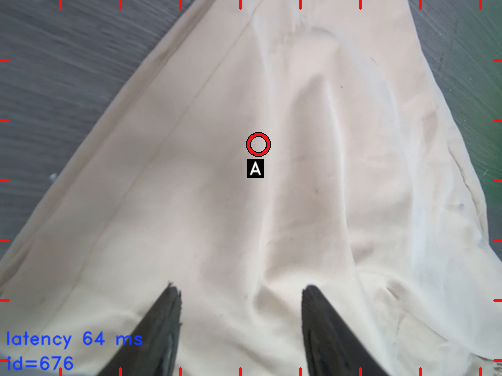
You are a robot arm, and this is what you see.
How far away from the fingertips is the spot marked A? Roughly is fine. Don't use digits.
Eight centimetres.
